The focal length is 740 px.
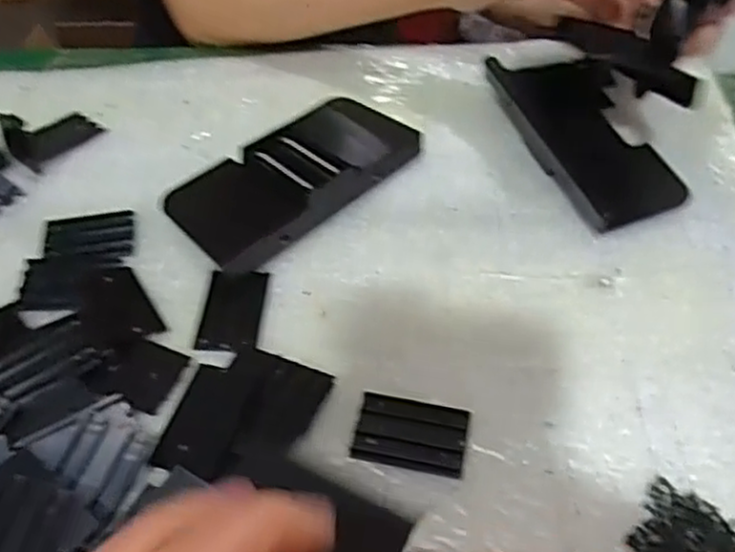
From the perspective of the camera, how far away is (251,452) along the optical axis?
34.6 centimetres

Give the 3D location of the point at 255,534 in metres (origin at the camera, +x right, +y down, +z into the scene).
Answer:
(-0.025, 0.058, 0.167)

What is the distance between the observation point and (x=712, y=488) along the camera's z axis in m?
0.34

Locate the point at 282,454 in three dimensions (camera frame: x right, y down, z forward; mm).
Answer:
(-40, 84, 348)

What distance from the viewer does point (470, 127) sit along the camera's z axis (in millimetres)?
509

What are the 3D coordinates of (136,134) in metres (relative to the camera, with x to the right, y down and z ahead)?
(-0.159, -0.097, 0.505)

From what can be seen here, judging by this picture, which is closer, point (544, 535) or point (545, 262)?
point (544, 535)

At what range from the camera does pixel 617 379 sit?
1.242ft

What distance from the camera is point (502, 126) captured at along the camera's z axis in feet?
1.67

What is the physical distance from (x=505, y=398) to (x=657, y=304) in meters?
0.11

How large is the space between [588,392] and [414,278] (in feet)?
0.37

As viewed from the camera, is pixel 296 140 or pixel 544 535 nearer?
pixel 544 535

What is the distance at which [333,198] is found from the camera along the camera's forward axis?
441mm

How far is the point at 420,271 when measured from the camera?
0.43 meters

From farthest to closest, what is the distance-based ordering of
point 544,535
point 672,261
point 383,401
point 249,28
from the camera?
1. point 249,28
2. point 672,261
3. point 383,401
4. point 544,535

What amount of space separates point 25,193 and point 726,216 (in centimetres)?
43.7

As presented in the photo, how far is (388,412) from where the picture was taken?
36.6cm

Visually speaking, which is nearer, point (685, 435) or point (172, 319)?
point (685, 435)

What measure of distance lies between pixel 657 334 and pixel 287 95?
0.31 meters

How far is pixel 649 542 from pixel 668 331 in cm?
12.1

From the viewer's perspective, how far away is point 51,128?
1.625ft

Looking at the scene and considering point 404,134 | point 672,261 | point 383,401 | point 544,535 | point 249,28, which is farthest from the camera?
point 249,28

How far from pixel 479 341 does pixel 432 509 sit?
3.79 inches
